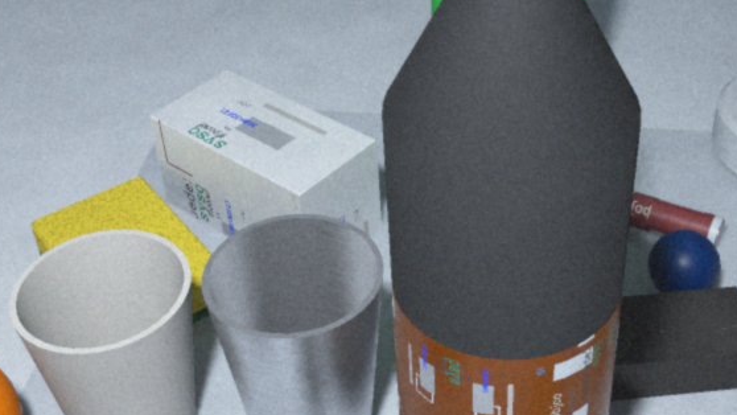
What is the distance between the camera and the bottle at [509, 213]? -> Roughly 353 millimetres.
The cup at [127, 379] is how far from the camera? -> The depth is 509 millimetres.
How much is the distance from the bottle at [509, 213] to the surface at [654, 175]? -> 391 millimetres or so.
How far away does the block at [686, 344] sit from the point where this was shot? -> It's roughly 568 millimetres from the lens.
How far are the block at [686, 344] and the box at [262, 159] from each other? -> I get 253 millimetres.
